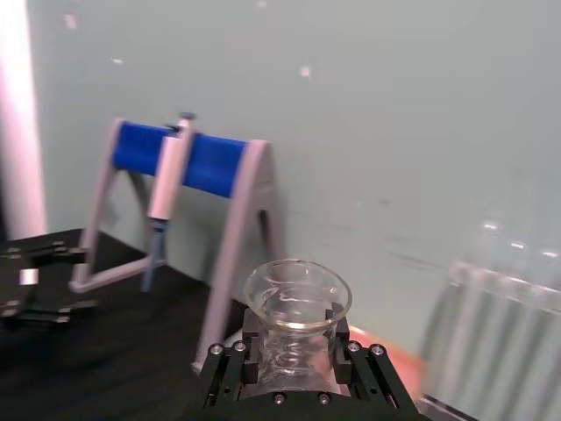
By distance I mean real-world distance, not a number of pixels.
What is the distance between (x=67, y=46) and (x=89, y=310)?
696 millimetres

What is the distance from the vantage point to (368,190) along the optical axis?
41.4 centimetres

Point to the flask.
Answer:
(295, 310)

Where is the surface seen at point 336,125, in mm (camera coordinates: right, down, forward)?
(71, -104, 424)

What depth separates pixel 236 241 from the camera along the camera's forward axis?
385 millimetres

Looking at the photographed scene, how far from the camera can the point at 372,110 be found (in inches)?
15.52

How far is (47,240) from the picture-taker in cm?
70.4

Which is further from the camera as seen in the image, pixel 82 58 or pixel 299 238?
pixel 82 58

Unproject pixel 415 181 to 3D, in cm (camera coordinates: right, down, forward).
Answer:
(15.1, -3.2, 37.9)

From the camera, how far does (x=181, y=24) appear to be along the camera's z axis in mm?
552

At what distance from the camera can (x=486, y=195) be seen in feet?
1.12

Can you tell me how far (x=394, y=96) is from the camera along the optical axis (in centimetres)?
37.6

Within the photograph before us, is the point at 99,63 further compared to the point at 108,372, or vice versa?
the point at 99,63

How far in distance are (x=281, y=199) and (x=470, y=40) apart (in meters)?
0.28

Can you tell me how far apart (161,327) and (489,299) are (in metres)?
0.41

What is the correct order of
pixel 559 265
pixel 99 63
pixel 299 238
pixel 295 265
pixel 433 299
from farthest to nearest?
pixel 99 63, pixel 299 238, pixel 433 299, pixel 559 265, pixel 295 265

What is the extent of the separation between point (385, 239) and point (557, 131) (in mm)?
192

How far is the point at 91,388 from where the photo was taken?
0.37 meters
